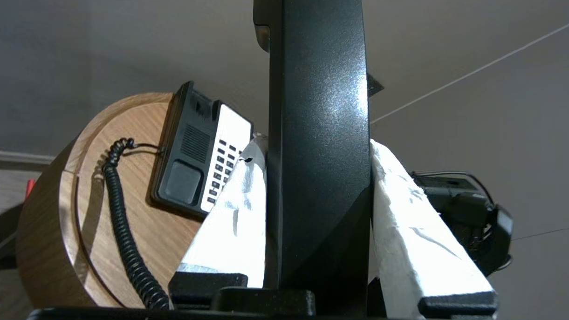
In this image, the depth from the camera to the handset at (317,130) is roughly 0.094 meters.
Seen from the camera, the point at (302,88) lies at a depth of 0.095 meters.
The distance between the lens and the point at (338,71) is 0.097 meters.
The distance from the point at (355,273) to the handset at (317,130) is 0.044 meters.
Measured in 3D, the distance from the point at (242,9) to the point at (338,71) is 0.458 meters.
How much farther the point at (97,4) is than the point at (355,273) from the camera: 0.329 meters.
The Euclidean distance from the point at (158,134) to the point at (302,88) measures 0.450 meters.
